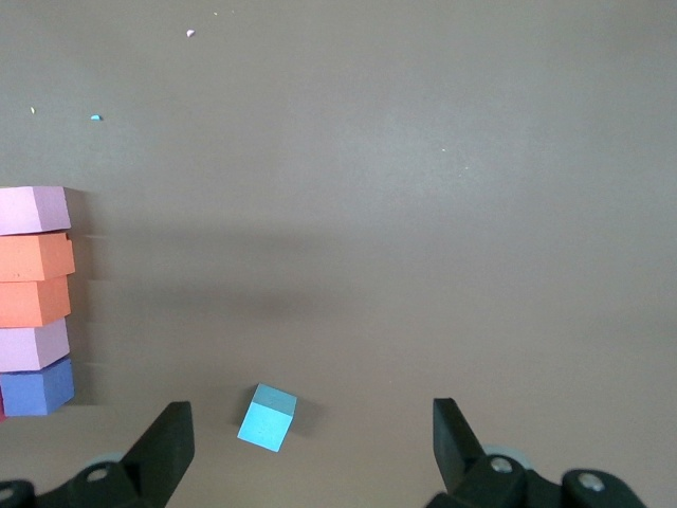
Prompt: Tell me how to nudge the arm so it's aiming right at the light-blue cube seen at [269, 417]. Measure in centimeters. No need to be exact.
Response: 8cm left and 21cm down, roughly.

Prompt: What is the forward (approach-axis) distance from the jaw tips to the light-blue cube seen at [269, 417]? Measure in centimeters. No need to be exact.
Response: 38cm from the fingertips.

